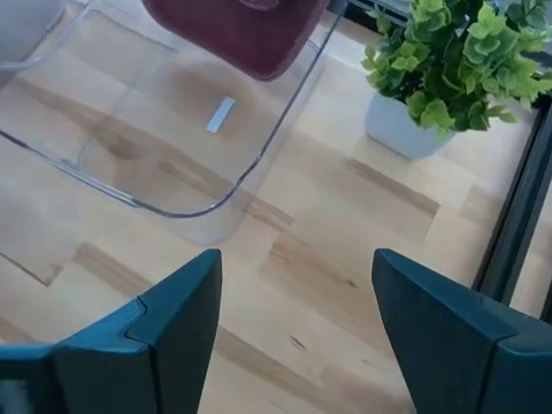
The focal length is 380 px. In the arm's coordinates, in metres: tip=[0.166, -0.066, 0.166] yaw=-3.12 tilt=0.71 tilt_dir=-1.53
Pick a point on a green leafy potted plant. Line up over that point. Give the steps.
Green leafy potted plant: at (447, 64)
Where the gripper would land: (288, 317)
Gap right in the image: about 0.100 m
Gap up in the image: about 0.147 m
Image right, in the arm's axes = (cos(yaw), sin(yaw)) = (cos(-3.12), sin(-3.12)) = (-1.000, -0.022)
Image up, in the arm's axes = (-sin(yaw), cos(yaw)) = (0.022, -1.000)
Move = gap right * image right + gap up * image up = 0.100 * (-1.000, -0.022) + 0.147 * (0.022, -1.000) = (-0.097, -0.149) m
New position = tip + move = (0.166, -0.066) + (-0.097, -0.149) = (0.069, -0.215) m
Distance to move = sqrt((-0.097)^2 + (-0.149)^2) = 0.178 m
Lined up before moving (within 0.02 m)? 0.178 >= 0.02, so no
